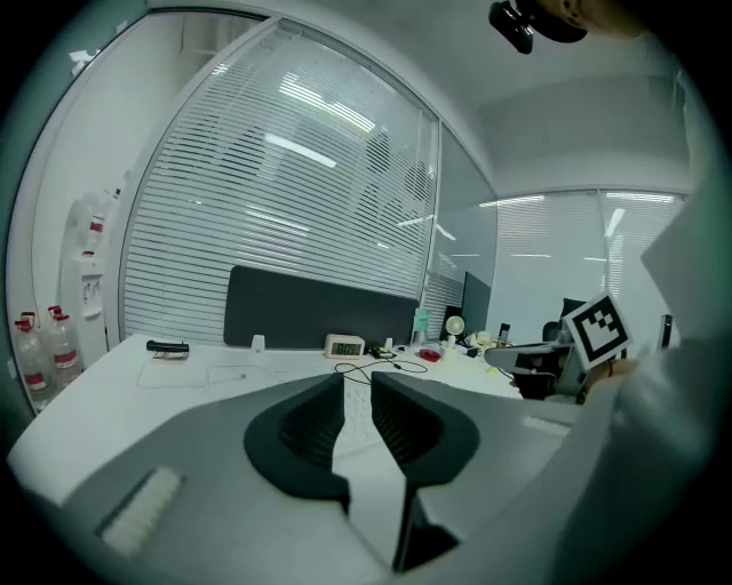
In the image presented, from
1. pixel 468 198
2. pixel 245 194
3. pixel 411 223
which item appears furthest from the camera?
pixel 468 198

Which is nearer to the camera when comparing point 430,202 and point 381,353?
point 381,353

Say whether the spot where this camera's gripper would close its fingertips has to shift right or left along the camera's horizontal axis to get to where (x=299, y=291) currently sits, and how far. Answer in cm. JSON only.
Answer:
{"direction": "left", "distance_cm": 21.3}

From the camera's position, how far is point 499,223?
1763 millimetres

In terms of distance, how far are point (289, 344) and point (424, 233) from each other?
884 mm

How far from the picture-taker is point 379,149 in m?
0.709

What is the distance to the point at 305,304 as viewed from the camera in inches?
21.32

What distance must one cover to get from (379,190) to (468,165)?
1257 millimetres

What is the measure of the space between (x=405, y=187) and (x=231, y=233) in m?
0.826

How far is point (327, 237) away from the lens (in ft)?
2.040

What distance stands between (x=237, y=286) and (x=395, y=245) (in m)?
0.677

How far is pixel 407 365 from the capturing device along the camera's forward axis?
641 millimetres

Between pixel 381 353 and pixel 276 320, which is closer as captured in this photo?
pixel 276 320

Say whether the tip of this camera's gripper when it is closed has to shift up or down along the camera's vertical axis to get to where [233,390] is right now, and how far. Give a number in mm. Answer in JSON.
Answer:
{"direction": "down", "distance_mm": 154}

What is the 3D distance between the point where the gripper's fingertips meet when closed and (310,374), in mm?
401

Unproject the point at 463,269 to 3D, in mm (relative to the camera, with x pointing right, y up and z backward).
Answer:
(785, 174, -1248)

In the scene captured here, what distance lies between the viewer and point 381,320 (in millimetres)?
733

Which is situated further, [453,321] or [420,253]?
[420,253]

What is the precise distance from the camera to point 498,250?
1.755 meters

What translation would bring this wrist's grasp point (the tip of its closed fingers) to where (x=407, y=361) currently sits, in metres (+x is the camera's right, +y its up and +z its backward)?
(0.170, -0.237, -0.558)

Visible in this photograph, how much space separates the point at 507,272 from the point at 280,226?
2.238 m

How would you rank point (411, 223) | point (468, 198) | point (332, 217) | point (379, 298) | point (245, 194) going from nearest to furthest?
point (245, 194), point (332, 217), point (379, 298), point (411, 223), point (468, 198)

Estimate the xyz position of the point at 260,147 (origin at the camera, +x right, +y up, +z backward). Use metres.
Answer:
(-0.352, 0.486, -0.431)

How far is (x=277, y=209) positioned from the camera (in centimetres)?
50.5

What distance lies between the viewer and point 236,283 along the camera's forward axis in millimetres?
416

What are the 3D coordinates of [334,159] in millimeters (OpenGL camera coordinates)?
(-119, 533, -593)
